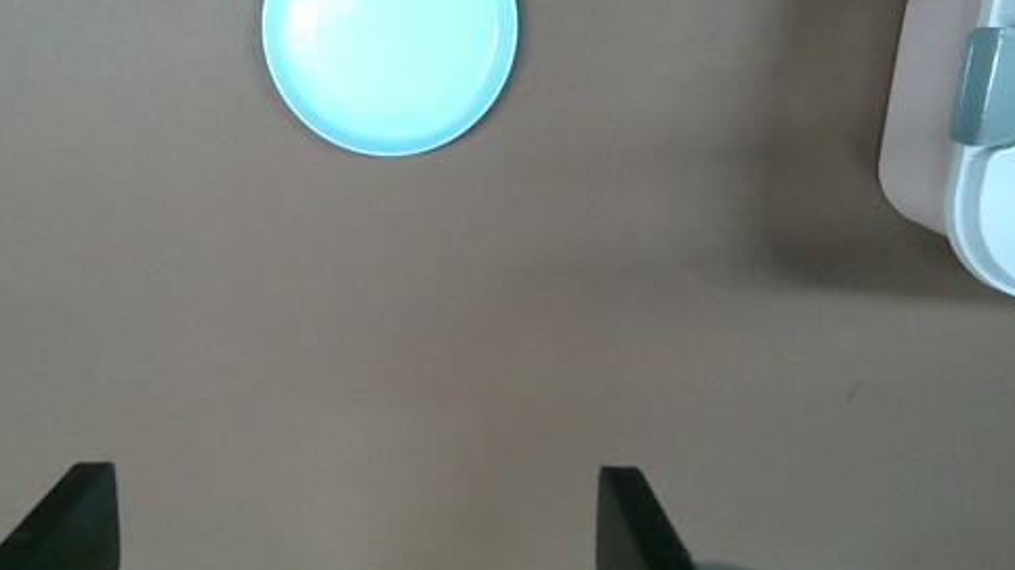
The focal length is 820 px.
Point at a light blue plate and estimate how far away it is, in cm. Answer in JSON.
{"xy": [389, 15], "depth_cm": 59.6}
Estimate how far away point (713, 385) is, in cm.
64.2
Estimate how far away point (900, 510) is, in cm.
65.3
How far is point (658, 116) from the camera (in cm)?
60.6
